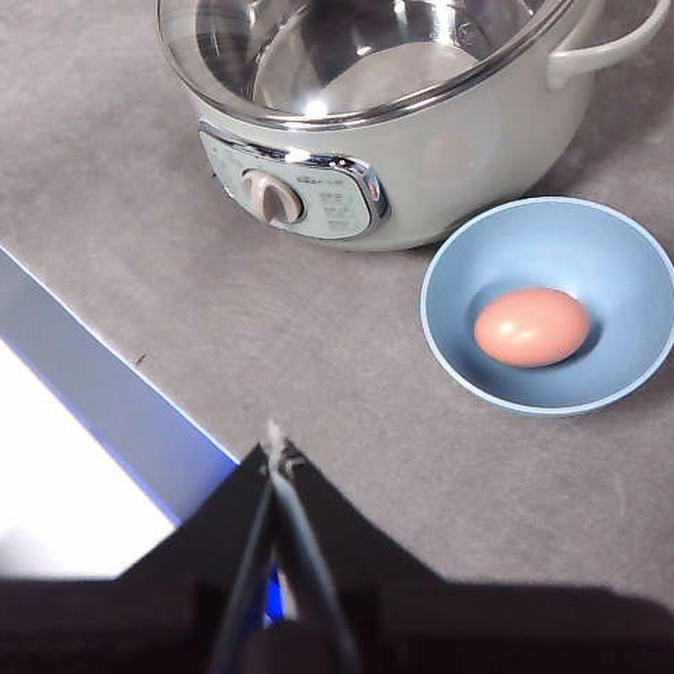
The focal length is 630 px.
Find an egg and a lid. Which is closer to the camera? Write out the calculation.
Egg: pixel (532, 326), depth ≈ 33.3 cm
Lid: pixel (285, 63), depth ≈ 45.7 cm
Compare the depths: 33.3 < 45.7
Closer: egg
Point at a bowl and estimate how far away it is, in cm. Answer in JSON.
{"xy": [576, 246], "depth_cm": 35.4}
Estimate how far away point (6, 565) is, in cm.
42.2
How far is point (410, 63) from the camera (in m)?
0.47
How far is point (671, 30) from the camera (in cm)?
42.7
